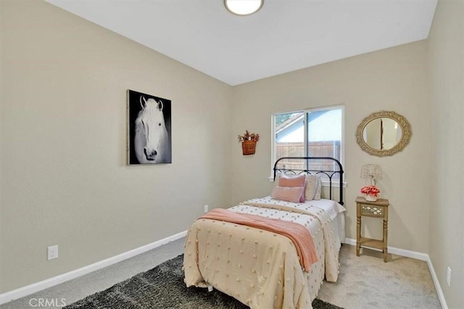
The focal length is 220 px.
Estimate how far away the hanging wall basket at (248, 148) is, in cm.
413.7
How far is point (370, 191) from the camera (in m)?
2.75
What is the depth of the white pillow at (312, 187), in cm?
309.6
